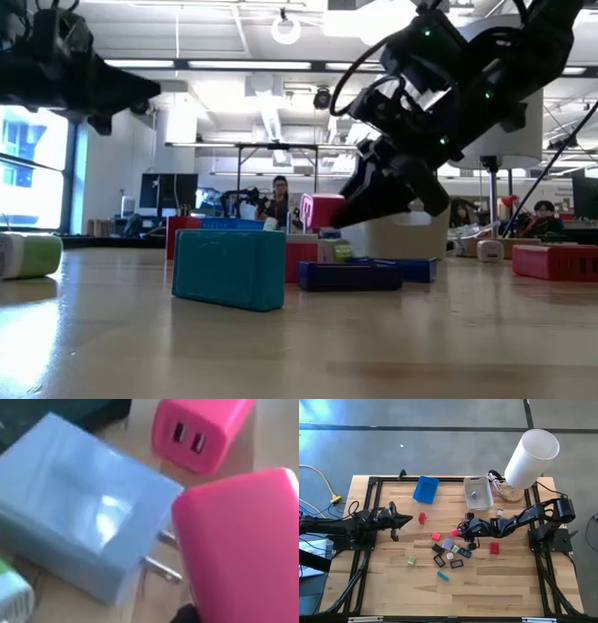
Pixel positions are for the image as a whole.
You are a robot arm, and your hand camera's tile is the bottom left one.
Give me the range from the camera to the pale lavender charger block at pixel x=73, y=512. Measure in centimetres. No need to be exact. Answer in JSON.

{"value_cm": 14}

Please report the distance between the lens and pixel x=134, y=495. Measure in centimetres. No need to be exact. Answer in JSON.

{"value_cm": 15}

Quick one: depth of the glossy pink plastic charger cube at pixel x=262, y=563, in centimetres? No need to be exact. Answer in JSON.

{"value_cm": 9}

